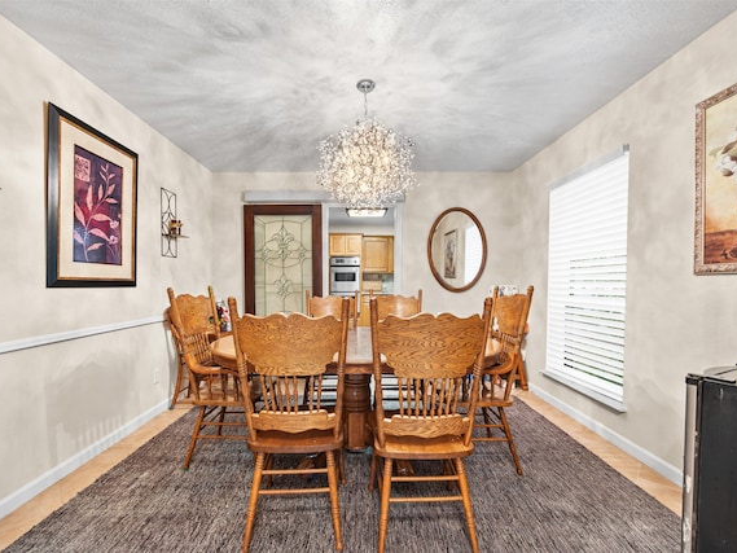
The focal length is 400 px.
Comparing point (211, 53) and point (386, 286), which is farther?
point (386, 286)

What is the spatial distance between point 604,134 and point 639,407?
191cm

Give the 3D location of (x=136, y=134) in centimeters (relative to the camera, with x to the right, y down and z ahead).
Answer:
(-179, -110, 301)

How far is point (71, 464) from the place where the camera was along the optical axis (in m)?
2.29

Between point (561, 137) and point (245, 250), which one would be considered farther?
point (245, 250)

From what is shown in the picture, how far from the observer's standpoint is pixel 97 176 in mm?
2528

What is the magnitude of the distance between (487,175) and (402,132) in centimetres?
167

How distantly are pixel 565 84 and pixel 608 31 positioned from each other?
1.84 ft

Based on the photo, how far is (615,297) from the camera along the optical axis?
2.87 meters

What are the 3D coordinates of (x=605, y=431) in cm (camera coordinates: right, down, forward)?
(168, 110, 286)

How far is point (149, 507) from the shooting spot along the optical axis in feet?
6.43

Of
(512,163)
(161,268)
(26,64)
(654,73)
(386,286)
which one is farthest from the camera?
(386,286)

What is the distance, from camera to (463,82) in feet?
8.15

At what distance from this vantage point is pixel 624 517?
193 cm

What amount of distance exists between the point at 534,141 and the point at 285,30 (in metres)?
2.54

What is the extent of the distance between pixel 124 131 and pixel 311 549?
2.95 m

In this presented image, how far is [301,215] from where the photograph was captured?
4635mm

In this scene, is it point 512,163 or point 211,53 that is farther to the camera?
point 512,163

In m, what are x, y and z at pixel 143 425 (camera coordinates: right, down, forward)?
(-1.76, 1.16, 3.04)

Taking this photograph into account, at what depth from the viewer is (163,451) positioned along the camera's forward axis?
8.49 feet

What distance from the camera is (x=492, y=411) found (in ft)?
10.3

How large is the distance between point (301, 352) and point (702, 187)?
7.21 feet

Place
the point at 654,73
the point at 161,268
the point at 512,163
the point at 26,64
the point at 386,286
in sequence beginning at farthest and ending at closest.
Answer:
the point at 386,286 → the point at 512,163 → the point at 161,268 → the point at 654,73 → the point at 26,64
